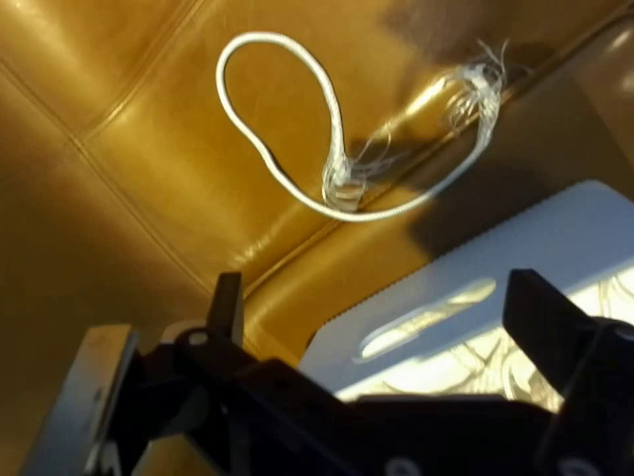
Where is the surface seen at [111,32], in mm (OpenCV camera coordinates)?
(-174, -175, 403)

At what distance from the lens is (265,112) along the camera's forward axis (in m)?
0.400

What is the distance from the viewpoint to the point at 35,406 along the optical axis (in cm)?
30.4

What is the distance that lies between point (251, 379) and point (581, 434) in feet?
0.185

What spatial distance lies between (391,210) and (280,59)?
149 millimetres

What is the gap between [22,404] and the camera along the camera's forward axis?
0.300 m

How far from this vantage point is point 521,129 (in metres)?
0.353

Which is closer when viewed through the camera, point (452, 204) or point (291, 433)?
point (291, 433)

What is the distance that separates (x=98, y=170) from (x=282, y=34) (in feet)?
0.689

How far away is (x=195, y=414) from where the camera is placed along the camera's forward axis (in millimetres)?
110

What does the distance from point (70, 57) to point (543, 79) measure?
1.257 ft

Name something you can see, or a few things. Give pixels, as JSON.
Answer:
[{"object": "separate white cord", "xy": [353, 217]}]

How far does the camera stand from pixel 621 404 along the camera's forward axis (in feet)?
0.286

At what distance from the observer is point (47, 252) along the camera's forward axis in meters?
0.377

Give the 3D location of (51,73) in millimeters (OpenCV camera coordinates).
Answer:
(-237, -147, 422)

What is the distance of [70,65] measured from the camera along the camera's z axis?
1.372ft

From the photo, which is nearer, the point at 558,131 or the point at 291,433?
the point at 291,433
